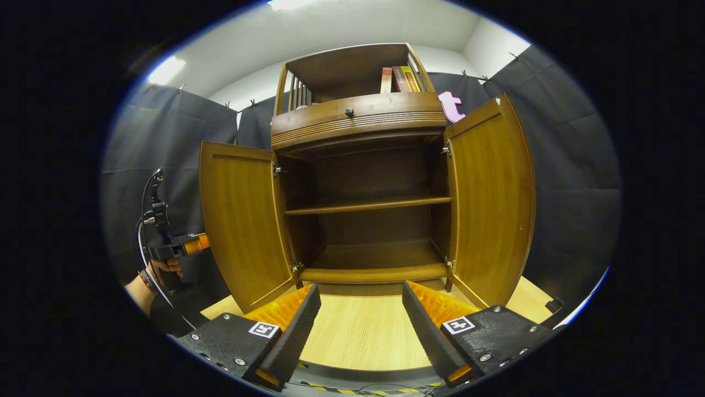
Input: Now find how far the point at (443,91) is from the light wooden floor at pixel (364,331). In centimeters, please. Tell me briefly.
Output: Around 148.6 centimetres.
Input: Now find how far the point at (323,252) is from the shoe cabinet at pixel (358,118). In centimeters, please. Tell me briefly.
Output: Around 75.2 centimetres.
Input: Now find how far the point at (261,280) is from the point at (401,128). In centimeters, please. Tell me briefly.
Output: Around 66.6 centimetres.
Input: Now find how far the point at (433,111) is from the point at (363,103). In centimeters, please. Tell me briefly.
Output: Around 22.5 centimetres.
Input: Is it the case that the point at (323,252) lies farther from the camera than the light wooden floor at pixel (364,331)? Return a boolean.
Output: True
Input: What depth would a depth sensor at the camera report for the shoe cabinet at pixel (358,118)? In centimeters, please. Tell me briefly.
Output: About 48.4 centimetres.
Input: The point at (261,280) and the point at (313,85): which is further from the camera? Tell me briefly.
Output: The point at (313,85), I'd say.
